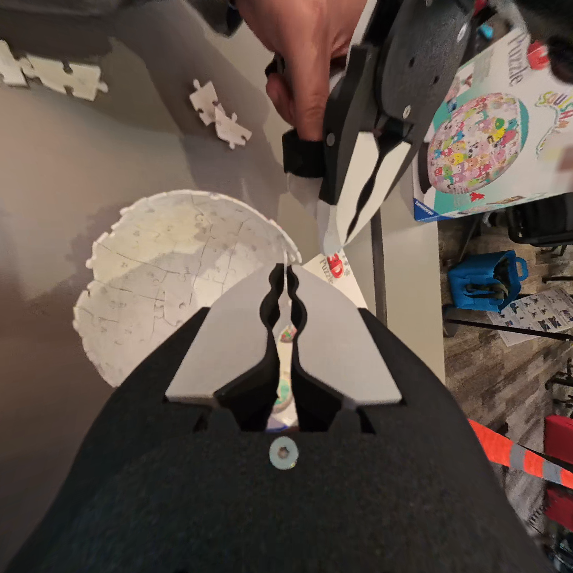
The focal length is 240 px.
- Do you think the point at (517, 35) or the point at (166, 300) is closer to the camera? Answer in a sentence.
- The point at (166, 300) is closest.
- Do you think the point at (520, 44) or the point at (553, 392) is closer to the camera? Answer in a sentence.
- The point at (520, 44) is closest.
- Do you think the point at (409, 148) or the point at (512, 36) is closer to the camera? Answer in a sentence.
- The point at (409, 148) is closest.
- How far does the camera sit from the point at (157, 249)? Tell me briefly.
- Looks like 17.3 cm.
